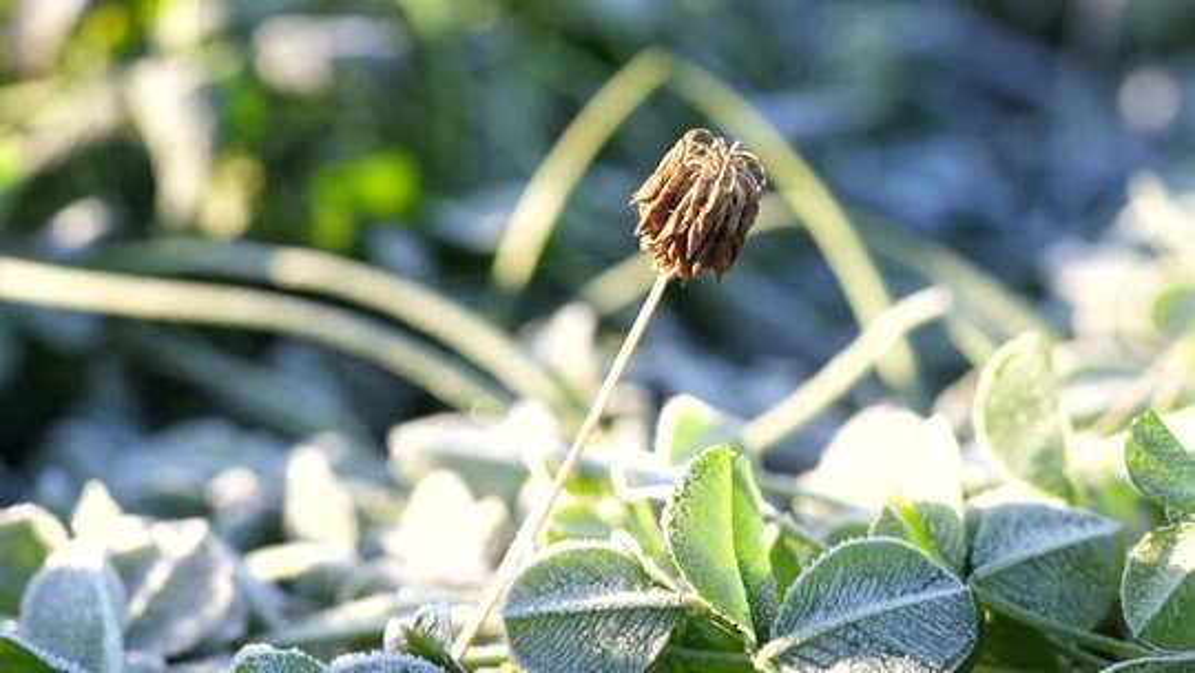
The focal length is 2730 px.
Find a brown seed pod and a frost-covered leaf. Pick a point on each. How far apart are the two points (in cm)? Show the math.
Brown seed pod: pixel (698, 204), depth ≈ 28.7 cm
Frost-covered leaf: pixel (722, 541), depth ≈ 29.7 cm
Difference in the image plane ≈ 3.6 cm
Depth difference = 29.7 - 28.7 = 1.0 cm
Distance = sqrt(difference in the image plane^2 + depth difference^2) = sqrt(3.6^2 + 1.0^2) = 3.7 cm
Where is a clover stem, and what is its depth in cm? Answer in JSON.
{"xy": [558, 479], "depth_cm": 29.8}
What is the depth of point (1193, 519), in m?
0.301
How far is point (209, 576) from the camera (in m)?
0.341
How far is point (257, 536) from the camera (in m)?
0.407
